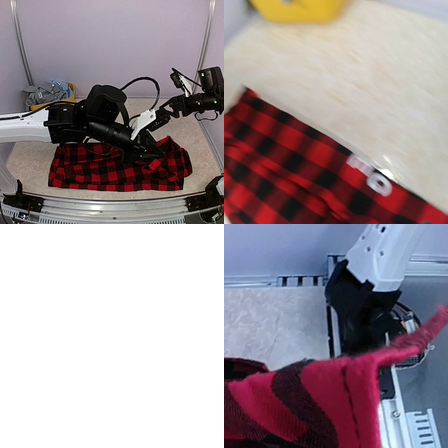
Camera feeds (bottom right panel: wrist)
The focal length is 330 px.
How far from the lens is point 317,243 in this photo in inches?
24.06

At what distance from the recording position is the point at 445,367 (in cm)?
48.7

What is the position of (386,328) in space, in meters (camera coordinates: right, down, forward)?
(0.064, -0.009, 0.413)

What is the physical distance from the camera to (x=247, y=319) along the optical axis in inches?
21.11

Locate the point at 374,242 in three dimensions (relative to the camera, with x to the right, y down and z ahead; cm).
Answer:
(4.1, -10.2, 34.8)

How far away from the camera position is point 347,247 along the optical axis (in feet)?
2.055

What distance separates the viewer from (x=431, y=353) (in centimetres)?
50.3

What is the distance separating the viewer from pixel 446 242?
24.34 inches

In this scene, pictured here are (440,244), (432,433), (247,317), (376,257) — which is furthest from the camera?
(440,244)

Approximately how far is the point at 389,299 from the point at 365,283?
0.128 feet

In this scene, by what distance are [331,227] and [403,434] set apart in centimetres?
38.3

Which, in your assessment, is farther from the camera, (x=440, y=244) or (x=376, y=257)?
(x=440, y=244)

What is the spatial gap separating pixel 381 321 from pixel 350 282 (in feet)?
0.201

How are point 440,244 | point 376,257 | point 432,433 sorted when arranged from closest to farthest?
1. point 376,257
2. point 432,433
3. point 440,244

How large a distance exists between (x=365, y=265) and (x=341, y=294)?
0.165ft

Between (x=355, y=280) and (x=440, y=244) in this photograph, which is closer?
(x=355, y=280)

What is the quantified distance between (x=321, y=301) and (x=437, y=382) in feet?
0.784

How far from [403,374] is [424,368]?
3.6cm

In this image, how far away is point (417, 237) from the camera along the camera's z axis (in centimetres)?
33.7

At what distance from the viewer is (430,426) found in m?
0.428

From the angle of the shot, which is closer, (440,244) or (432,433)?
(432,433)

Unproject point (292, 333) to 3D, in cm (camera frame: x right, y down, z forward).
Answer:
(-7.0, -0.4, 52.3)

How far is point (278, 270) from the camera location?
647 millimetres
